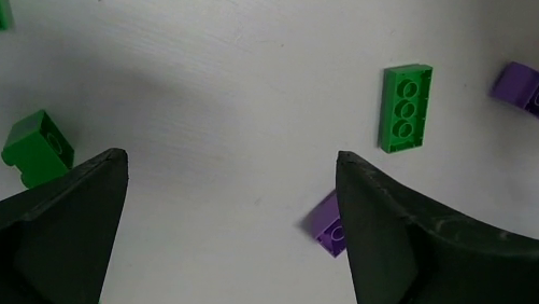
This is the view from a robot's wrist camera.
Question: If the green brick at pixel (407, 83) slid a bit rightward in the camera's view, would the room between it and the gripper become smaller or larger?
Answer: larger

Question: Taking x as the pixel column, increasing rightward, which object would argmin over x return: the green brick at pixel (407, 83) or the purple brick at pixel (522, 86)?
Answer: the green brick

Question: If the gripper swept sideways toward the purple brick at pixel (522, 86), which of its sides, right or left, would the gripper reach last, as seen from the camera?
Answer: right

